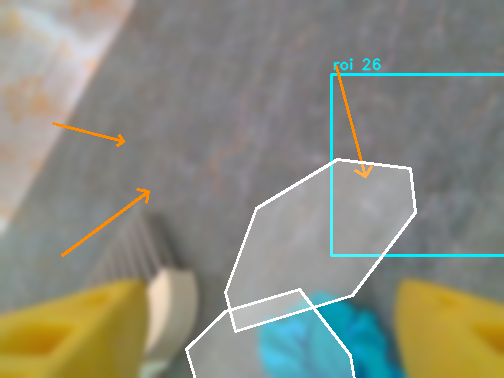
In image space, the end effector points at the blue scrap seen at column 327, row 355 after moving down.
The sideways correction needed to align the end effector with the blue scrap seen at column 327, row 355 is twenty-three millimetres right.
